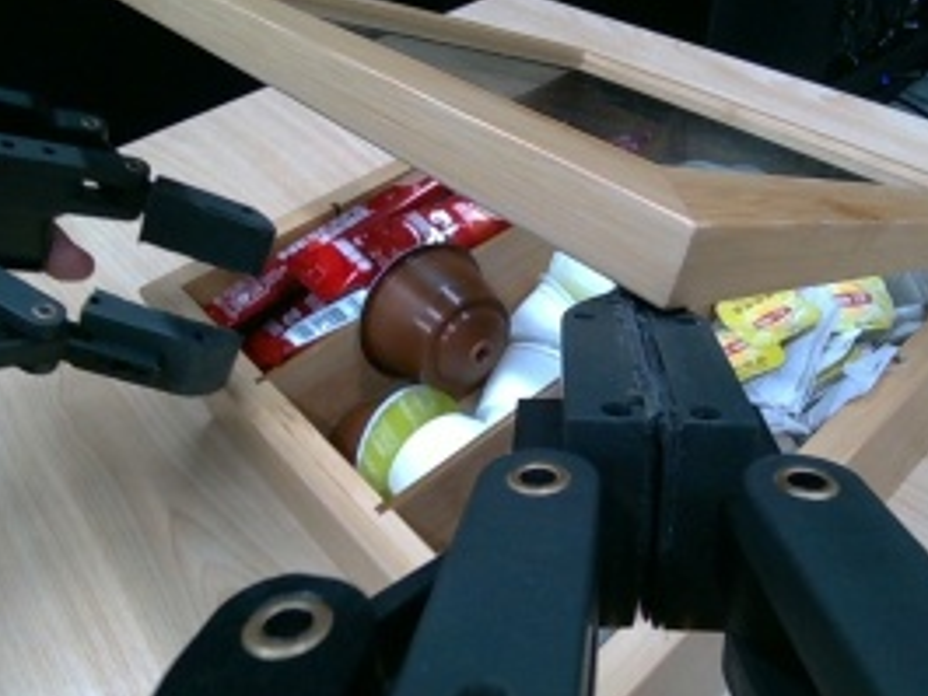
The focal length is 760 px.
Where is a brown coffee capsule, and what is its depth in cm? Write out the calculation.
Pixel: (435, 320)
Opposite edges: (373, 292), (505, 338)
Size in the image = √((505 - 373)² + (338 - 292)²) = 140 px
Physical size ≈ 4.6 cm
Distance = focal length · physical size / size in the image = 760 · 4.6 / 140 = 25.0 cm
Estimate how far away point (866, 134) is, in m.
0.464
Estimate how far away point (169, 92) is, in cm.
89.1
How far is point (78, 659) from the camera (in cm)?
25.6
